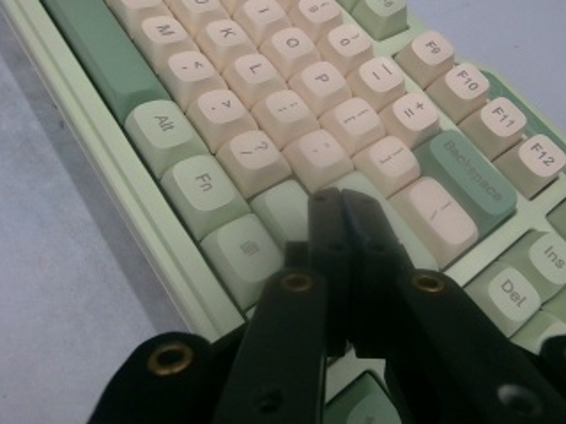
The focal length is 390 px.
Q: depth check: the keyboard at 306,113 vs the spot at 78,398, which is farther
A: the keyboard at 306,113
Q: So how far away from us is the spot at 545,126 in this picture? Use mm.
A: 145 mm
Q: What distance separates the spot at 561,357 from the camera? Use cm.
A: 5.5 cm
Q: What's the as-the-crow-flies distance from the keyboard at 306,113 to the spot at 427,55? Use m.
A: 0.056 m
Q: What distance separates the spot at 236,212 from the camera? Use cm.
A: 10.9 cm
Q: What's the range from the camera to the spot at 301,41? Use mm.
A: 141 mm
